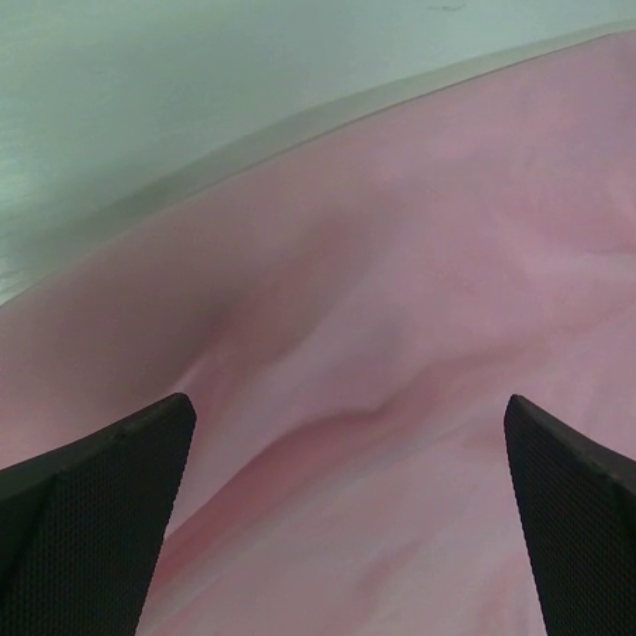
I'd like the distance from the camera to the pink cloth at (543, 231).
24.0 cm

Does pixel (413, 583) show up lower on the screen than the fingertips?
Yes

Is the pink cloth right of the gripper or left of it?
Right

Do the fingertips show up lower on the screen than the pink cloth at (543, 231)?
Yes

